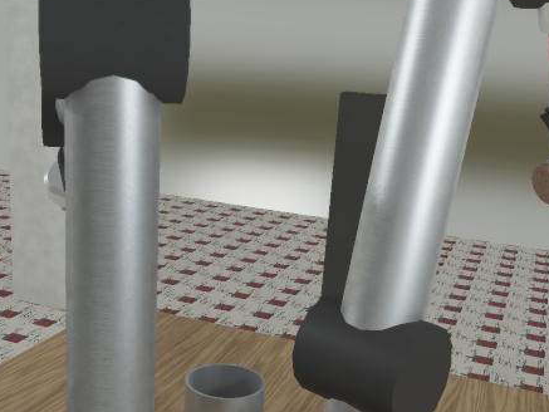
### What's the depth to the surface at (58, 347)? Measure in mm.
~978 mm

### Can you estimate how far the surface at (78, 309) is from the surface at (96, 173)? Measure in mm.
~74 mm

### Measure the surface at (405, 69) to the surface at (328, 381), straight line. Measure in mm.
~286 mm

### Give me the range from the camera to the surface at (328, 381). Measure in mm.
~668 mm

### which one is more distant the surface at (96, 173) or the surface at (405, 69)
the surface at (405, 69)

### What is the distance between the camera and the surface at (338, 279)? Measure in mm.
~2098 mm

